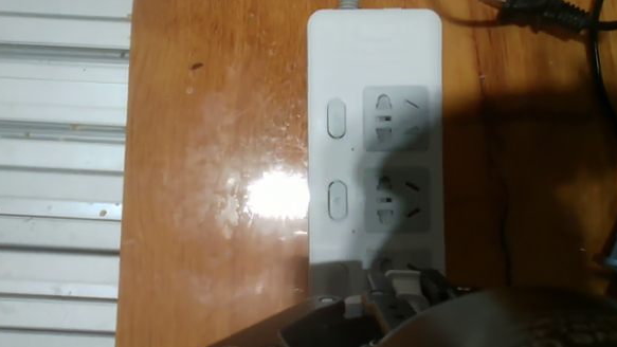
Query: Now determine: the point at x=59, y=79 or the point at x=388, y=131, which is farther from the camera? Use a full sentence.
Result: Comparing the point at x=59, y=79 with the point at x=388, y=131, the object at greater depth is the point at x=59, y=79.
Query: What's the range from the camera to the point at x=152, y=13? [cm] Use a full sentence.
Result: Along the camera's viewing axis, the point at x=152, y=13 is 28.2cm out.
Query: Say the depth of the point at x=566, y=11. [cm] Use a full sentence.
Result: The range from the camera to the point at x=566, y=11 is 25.6cm.
